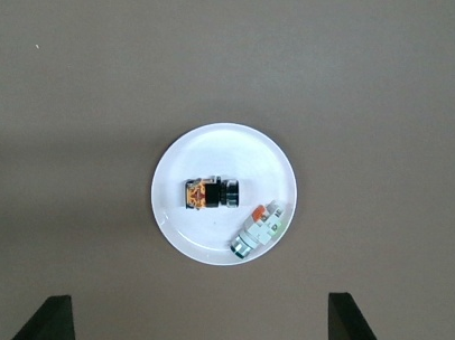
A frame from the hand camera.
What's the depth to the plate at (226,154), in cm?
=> Maybe 56.0 cm.
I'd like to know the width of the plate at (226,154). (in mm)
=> Roughly 187 mm.
